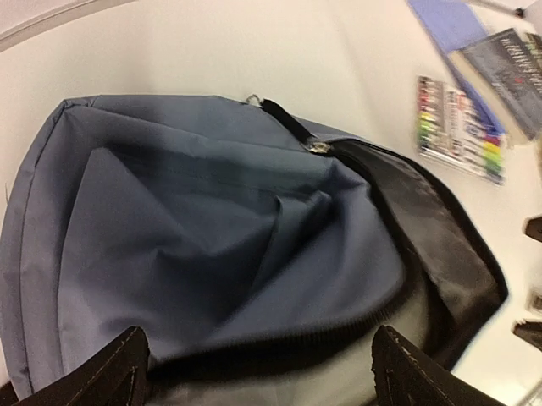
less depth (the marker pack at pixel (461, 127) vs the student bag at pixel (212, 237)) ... The student bag
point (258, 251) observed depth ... 0.20 m
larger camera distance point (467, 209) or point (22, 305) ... Point (467, 209)
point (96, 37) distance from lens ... 0.24 m
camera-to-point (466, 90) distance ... 0.28 m
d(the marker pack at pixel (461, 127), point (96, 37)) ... 0.42 m
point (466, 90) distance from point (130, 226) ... 0.39 m
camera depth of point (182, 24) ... 0.25 m
